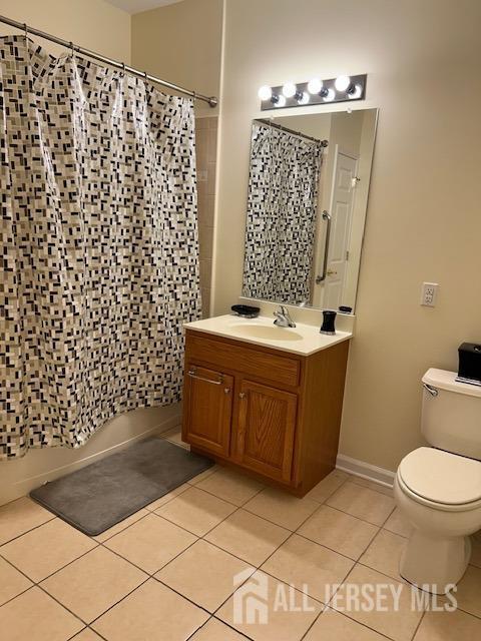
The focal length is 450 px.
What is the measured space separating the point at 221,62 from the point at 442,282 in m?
1.81

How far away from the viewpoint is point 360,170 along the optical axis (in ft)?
7.57

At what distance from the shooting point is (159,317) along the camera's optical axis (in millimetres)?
2623

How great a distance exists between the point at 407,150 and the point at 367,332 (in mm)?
917

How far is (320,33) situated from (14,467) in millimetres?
2643

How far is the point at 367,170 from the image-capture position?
2.29 metres

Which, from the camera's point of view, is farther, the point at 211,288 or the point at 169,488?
the point at 211,288

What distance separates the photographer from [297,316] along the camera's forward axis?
2621 millimetres

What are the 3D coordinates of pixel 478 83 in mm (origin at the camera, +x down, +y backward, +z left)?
(-1029, -1962, -1033)

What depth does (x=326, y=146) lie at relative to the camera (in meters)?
2.41

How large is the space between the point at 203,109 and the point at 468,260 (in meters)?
1.79

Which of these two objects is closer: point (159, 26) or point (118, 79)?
point (118, 79)

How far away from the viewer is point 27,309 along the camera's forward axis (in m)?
2.05

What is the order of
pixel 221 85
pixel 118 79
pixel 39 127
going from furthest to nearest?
pixel 221 85 → pixel 118 79 → pixel 39 127

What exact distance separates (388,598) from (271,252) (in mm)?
1805

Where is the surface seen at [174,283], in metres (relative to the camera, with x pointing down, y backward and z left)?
(-0.22, -2.72, 0.40)

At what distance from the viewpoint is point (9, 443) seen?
2.05 m

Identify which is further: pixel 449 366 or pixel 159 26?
pixel 159 26

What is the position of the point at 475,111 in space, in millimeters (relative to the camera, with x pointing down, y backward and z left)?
(-916, -1982, -1030)

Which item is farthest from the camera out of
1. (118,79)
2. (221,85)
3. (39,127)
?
(221,85)

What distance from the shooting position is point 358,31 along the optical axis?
2219mm

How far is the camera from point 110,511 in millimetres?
2117

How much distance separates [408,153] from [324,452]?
1577mm
